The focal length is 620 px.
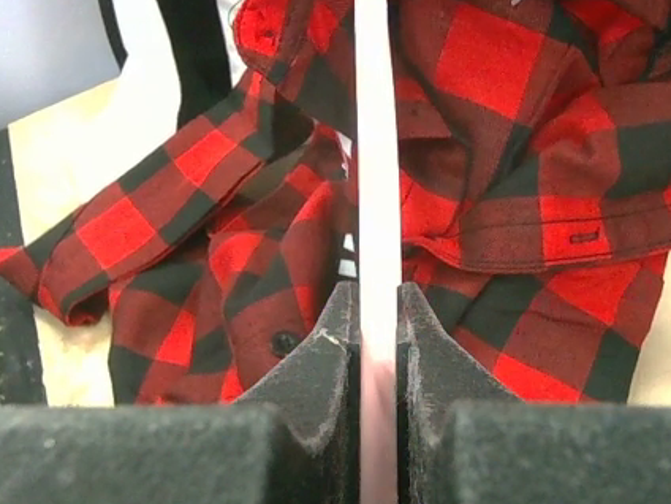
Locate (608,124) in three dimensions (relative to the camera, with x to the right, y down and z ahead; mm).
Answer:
(122, -57, 266)

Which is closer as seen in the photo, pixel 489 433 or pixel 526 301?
pixel 489 433

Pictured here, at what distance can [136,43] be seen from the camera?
462mm

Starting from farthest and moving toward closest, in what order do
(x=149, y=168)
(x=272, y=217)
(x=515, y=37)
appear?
(x=149, y=168)
(x=272, y=217)
(x=515, y=37)

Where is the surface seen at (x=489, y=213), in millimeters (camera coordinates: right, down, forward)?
(70, -18, 278)

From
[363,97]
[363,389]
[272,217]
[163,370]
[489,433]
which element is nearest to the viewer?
[489,433]

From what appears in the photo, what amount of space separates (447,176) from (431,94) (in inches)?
1.51

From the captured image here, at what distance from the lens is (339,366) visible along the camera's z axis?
93mm

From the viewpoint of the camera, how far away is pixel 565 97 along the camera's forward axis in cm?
27.6

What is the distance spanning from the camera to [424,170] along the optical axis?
0.285m

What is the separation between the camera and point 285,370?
0.094 metres

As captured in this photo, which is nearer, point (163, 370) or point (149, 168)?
point (163, 370)

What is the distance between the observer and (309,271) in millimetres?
289

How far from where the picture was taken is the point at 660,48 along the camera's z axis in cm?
26.3

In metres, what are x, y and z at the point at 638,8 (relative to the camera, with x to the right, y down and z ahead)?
(0.129, -0.103, 0.250)

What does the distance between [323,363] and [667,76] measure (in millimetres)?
253

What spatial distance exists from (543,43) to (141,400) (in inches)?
10.65

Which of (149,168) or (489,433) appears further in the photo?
(149,168)

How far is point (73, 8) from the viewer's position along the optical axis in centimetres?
62.1

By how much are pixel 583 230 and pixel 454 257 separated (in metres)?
0.059

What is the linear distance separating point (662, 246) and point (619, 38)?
0.317ft

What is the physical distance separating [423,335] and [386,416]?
0.018m

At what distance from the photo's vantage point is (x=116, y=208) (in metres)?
0.428
